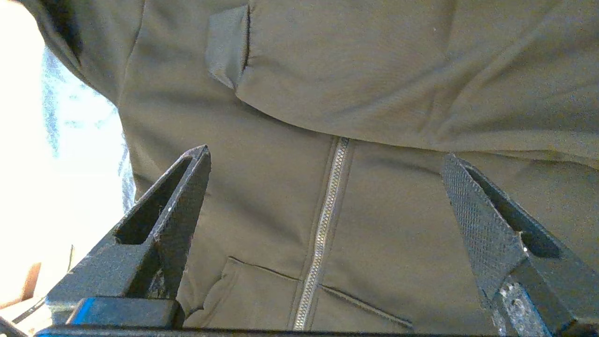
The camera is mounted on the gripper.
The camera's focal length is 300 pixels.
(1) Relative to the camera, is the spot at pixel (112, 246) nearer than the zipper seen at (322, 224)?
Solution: yes
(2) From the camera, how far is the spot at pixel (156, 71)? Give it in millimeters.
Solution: I'd say 370 mm.
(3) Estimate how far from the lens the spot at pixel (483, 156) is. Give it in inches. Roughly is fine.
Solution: It's roughly 10 in from the lens.
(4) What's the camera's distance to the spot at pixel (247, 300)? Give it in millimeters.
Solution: Somewhere near 350 mm.
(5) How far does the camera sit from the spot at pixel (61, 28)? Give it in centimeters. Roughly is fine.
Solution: The camera is 40 cm from the spot at pixel (61, 28).
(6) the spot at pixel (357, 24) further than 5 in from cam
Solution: yes
